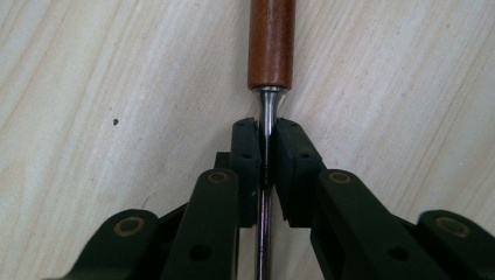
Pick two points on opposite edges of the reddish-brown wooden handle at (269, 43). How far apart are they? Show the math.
Physical span ≈ 1.5 cm
Endpoints: (250, 43), (292, 45)
Apparent span = √((292 - 250)² + (45 - 43)²) = 42 px
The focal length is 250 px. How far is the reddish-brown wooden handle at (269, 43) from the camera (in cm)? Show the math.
Depth = focal length × physical span / apparent span = 250 × 1.5 / 42 = 8.9 cm
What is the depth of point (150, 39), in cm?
11.1
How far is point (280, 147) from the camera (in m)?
0.09
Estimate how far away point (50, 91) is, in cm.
11.1
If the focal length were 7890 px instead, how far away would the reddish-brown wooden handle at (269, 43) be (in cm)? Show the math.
Depth = focal length × physical span / apparent span = 7890 × 1.5 / 42 = 281.8 cm
